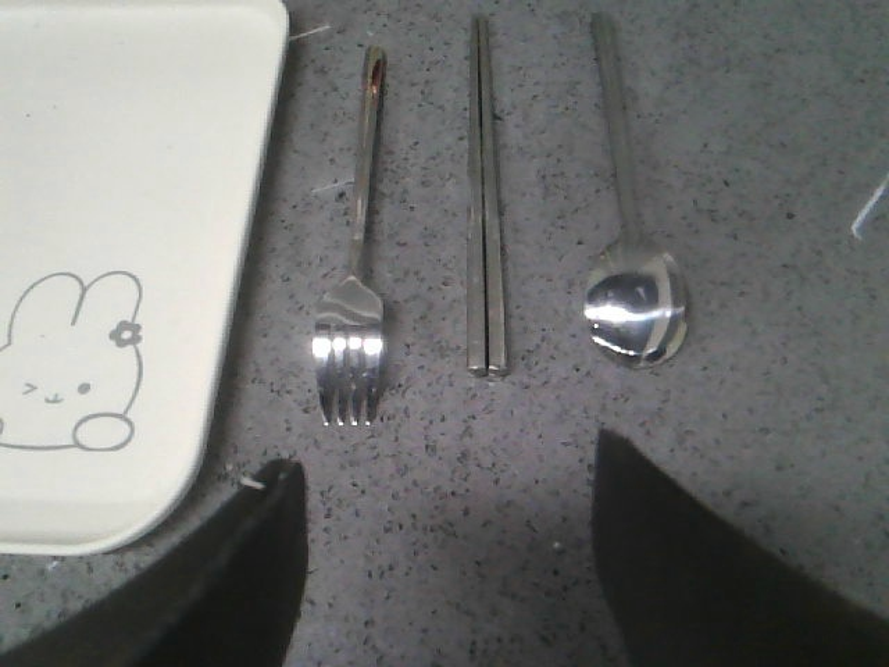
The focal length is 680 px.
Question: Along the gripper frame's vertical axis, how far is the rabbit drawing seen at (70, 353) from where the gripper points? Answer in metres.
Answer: down 0.029 m

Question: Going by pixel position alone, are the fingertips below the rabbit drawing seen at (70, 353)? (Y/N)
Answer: Y

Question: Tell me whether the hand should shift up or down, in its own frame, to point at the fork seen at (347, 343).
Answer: down

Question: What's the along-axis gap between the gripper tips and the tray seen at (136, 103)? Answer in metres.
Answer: around 0.225 m

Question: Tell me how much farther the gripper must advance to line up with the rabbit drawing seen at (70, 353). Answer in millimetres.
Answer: around 131 mm

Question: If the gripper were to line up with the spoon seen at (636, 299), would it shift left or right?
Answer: right

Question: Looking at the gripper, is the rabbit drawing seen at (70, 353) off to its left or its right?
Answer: left

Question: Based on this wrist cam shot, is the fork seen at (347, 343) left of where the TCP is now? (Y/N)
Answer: Y

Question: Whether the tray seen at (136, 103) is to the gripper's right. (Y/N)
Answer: N

